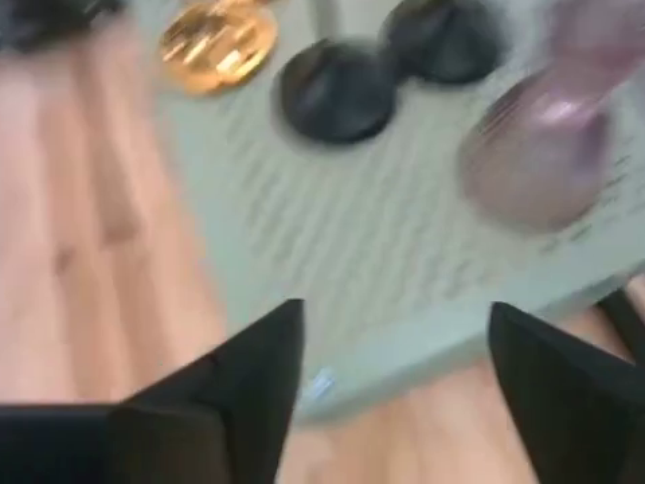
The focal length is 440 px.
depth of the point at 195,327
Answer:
14 inches
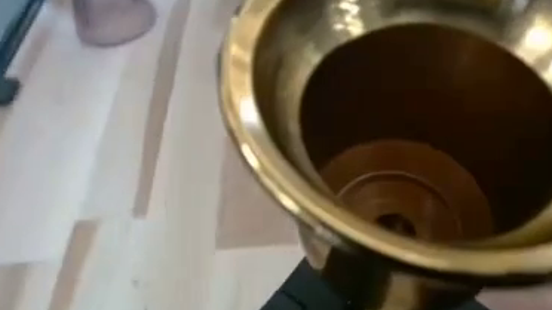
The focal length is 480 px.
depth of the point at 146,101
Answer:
14 inches
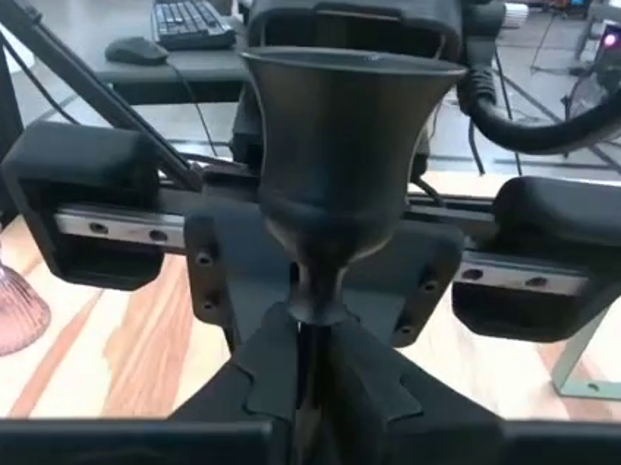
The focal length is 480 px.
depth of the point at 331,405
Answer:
3 inches
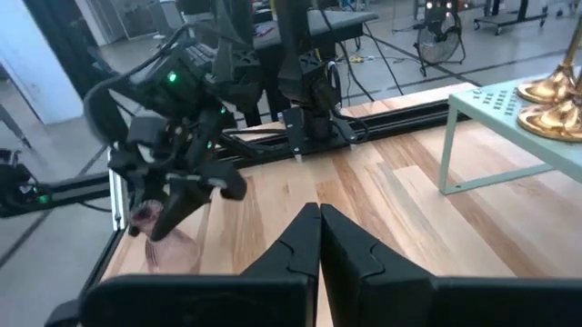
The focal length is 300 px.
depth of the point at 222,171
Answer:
13 inches
